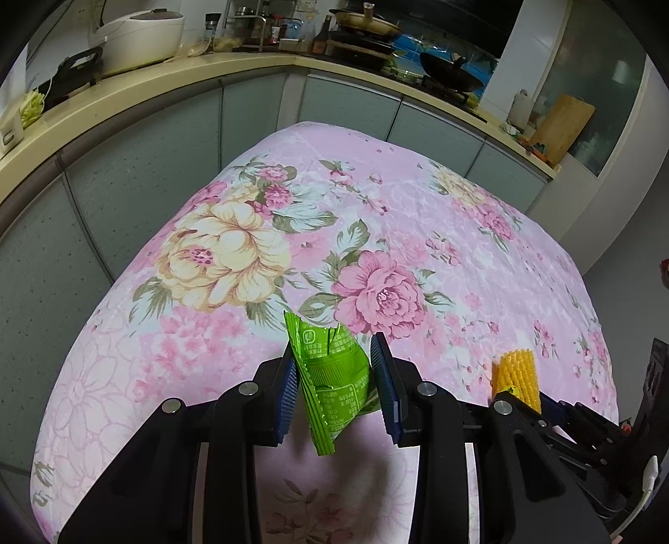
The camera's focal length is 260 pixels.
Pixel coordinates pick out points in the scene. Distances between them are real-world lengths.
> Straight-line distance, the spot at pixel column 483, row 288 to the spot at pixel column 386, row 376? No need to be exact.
0.20 meters.
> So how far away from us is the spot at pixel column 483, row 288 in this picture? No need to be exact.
0.24 meters.
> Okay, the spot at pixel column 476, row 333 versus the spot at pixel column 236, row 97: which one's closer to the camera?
The spot at pixel column 476, row 333.
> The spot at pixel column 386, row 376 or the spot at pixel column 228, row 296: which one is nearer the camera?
The spot at pixel column 386, row 376.
